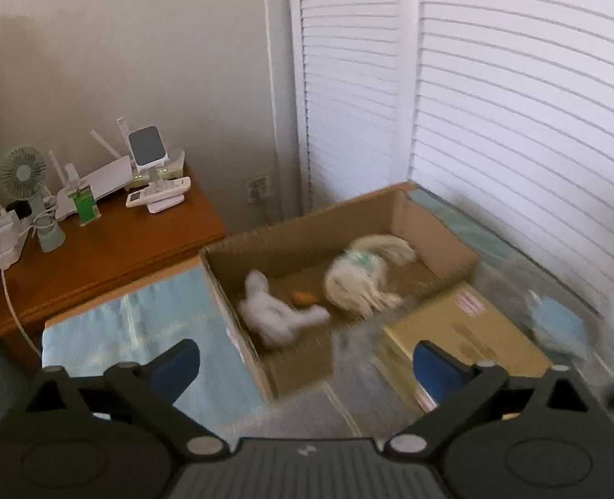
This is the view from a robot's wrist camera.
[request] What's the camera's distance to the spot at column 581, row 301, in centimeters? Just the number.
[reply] 33.2
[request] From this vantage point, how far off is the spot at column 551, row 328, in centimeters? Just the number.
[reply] 24.6
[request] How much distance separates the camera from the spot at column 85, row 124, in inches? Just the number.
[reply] 26.4
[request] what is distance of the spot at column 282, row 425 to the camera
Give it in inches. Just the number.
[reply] 9.8
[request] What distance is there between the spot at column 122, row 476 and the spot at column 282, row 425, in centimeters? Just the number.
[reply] 22.8
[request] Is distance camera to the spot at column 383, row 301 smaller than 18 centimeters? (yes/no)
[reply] No
